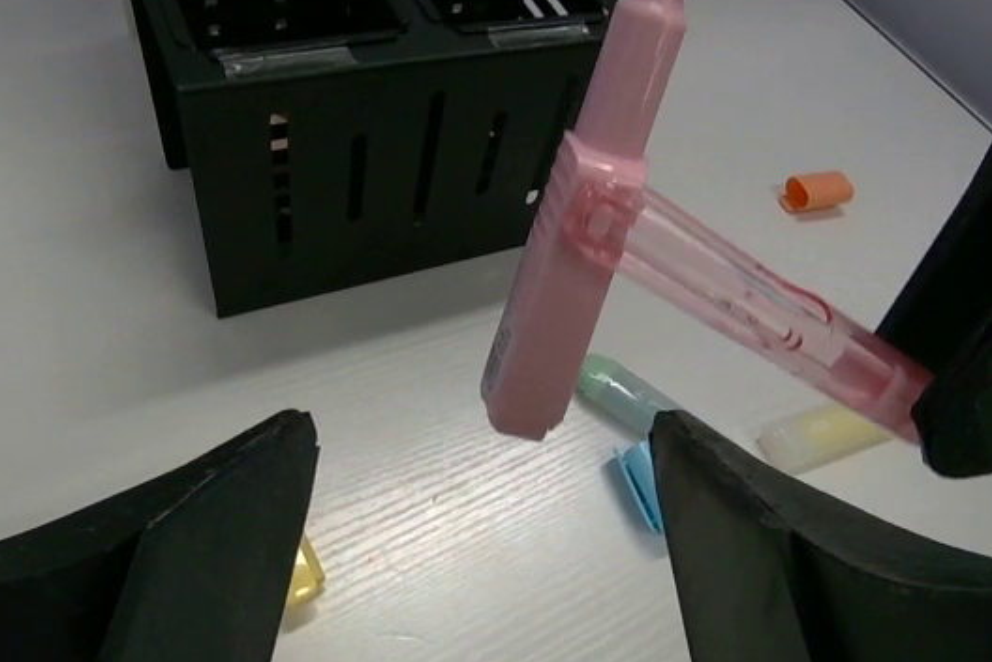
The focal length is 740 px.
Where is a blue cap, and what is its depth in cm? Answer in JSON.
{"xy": [635, 463], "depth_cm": 32.2}
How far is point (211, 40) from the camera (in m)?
0.321
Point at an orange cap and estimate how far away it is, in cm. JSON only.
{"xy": [810, 190], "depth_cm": 45.4}
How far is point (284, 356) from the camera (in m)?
0.331
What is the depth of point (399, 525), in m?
0.299
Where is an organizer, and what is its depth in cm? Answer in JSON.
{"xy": [367, 68], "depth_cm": 25.7}
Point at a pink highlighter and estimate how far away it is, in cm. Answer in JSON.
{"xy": [602, 224], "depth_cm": 10.2}
